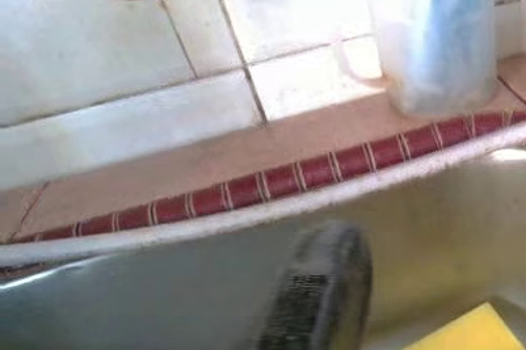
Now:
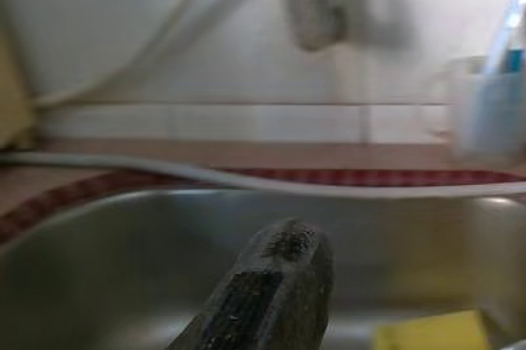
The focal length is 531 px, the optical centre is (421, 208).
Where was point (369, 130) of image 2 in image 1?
[264, 103]
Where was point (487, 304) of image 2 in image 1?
[500, 289]
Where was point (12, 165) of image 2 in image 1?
out of view
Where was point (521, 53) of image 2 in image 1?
out of view
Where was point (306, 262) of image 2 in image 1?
on the gripper
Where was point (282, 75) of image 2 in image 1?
[96, 53]
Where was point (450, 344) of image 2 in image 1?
out of view
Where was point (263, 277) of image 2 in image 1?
on the gripper
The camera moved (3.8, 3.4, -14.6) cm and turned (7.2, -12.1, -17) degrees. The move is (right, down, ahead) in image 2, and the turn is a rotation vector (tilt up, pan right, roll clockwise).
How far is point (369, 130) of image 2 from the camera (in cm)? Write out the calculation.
Same point in image 1: (264, 103)
Lens distortion: small
Without the rotation = (264, 103) rotated by (-7.2, 12.1, 17) degrees = (406, 150)
Disparity in x = 406 - 369 = 37 px
Pixels from centre = 406 - 421 = -15 px
Depth = (focal length · move right - pixels from centre · move ahead) / disparity = (531 · 3.8 - (-15) · (-14.6)) / 37 = (2017.8 - 219) / 37 = 1798.8 / 37 = 48.6 cm
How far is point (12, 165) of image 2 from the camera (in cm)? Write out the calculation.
Same point in image 1: out of view, so can't triangulate
Depth by eye ≈ 45.7 cm
